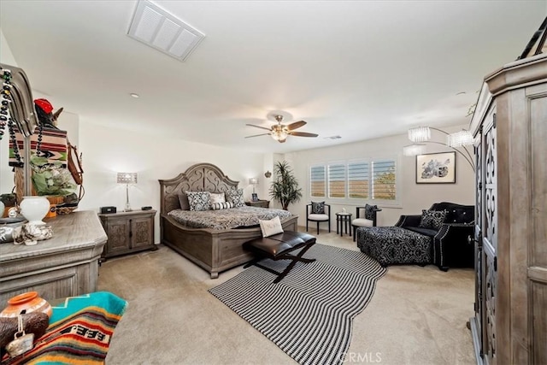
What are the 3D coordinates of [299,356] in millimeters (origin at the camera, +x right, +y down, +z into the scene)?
(208, 1383, 1606)

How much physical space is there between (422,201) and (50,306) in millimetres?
5487

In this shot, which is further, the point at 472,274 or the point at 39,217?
the point at 472,274

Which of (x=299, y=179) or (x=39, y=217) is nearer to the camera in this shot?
(x=39, y=217)

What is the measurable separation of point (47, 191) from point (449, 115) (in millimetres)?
5079

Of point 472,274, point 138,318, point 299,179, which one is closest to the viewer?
point 138,318

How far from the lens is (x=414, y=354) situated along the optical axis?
1625 millimetres

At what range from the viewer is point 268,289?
260 cm

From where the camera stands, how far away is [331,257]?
369cm

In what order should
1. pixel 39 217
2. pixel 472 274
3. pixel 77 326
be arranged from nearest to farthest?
pixel 77 326, pixel 39 217, pixel 472 274

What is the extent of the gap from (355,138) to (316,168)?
162cm

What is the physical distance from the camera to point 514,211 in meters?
0.82

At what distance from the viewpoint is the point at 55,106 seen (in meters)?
2.93

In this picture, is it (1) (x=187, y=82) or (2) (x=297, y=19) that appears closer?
(2) (x=297, y=19)

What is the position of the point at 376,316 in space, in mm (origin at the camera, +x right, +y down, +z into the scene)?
(1058, 1378, 2070)

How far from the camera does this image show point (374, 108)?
9.91 ft

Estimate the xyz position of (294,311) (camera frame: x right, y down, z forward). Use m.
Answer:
(0.22, 1.37, 2.15)

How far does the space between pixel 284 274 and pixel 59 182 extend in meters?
2.59

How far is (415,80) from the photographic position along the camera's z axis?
224cm

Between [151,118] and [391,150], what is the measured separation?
5095mm

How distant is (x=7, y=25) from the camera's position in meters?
1.44

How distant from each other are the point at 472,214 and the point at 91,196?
673 cm

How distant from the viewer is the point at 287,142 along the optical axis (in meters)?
5.25
